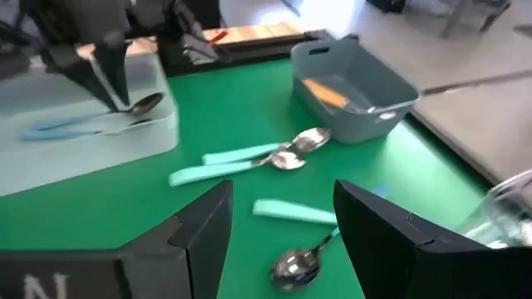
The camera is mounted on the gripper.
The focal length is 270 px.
**Question:** Tell the distance of the fingers tips to the spoon at pixel (x=283, y=158). (in centimeters) Number only.
**Answer:** 28.3

**Question:** How far to the side of the end effector does the light-blue handle at pixel (x=191, y=174) lie, in centimeters? Number only. Count right as positive.
**Answer:** -10.6

**Question:** Along the gripper's pointing direction, would the light-blue handle at pixel (x=191, y=174) lie beyond a 55 centimetres advance?
**Answer:** nope

